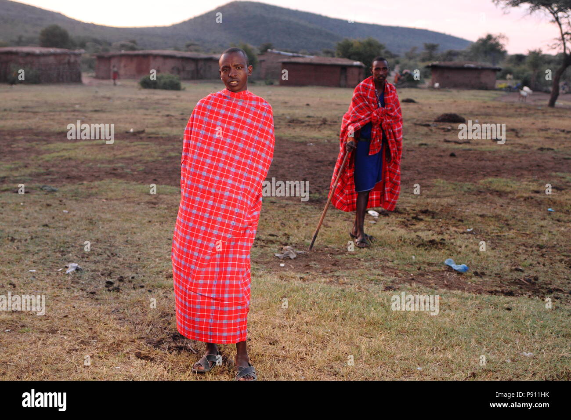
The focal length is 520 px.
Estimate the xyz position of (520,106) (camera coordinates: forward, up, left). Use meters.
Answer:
(24.97, 4.95, -11.29)

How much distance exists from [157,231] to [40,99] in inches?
775

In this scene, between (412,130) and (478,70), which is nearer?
(412,130)

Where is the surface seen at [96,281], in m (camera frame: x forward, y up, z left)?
(4.88, -0.67, 1.77)

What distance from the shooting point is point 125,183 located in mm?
8867

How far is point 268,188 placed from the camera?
8.83 m

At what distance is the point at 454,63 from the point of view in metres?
40.2

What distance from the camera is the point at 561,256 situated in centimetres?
600

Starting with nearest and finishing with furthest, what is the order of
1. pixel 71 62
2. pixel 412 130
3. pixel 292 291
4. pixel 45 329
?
pixel 45 329 → pixel 292 291 → pixel 412 130 → pixel 71 62

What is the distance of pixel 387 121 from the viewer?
239 inches

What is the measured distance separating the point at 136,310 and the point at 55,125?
40.9ft

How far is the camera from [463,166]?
11.0 m

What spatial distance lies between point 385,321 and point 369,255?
69.0 inches

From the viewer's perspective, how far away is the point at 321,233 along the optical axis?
6.57 meters

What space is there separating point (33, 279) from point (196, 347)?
2.02m

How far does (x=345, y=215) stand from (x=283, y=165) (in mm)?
3465

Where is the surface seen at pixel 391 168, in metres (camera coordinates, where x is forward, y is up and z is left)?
(6.35, 0.51, -1.29)

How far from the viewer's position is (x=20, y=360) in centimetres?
340

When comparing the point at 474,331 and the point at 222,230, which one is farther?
the point at 474,331

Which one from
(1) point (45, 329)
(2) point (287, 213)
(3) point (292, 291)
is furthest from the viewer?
(2) point (287, 213)

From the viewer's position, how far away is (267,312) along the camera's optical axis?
14.0 ft

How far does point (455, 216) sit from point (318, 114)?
12.6 meters
